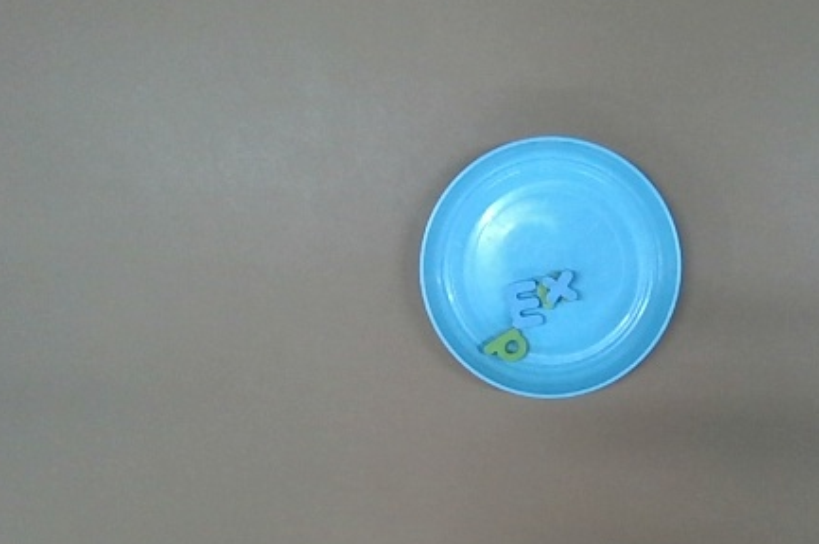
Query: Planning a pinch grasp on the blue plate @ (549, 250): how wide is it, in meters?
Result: 0.200 meters.
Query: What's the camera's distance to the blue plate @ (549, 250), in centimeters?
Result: 57.9 centimeters.
